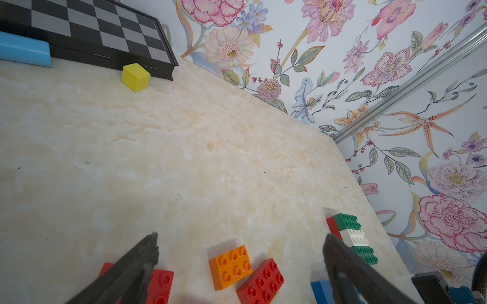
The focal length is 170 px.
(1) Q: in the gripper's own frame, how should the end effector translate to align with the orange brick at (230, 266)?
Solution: Left by 1.3 cm; down by 12.9 cm.
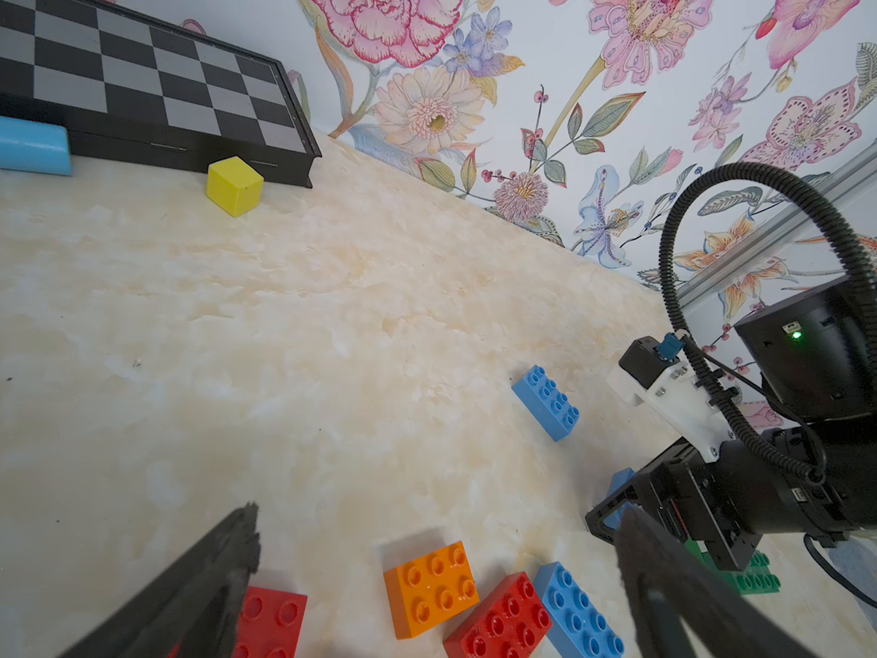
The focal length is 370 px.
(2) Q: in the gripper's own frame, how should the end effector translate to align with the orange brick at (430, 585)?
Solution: Left by 0.5 cm; down by 13.0 cm.
